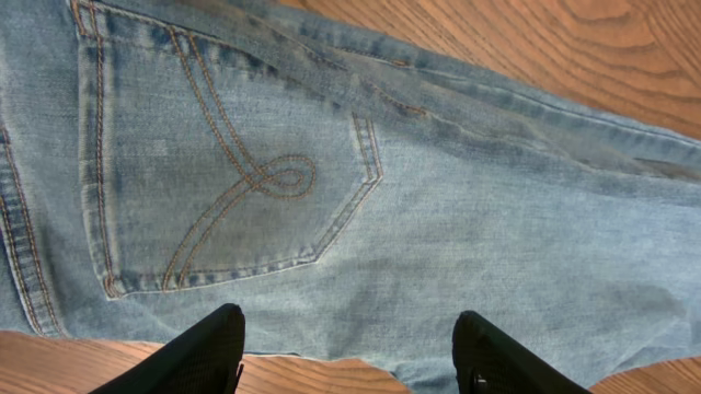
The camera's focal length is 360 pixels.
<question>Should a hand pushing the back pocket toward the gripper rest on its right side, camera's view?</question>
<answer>no</answer>
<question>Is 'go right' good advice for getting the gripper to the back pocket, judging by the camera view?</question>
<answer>no</answer>
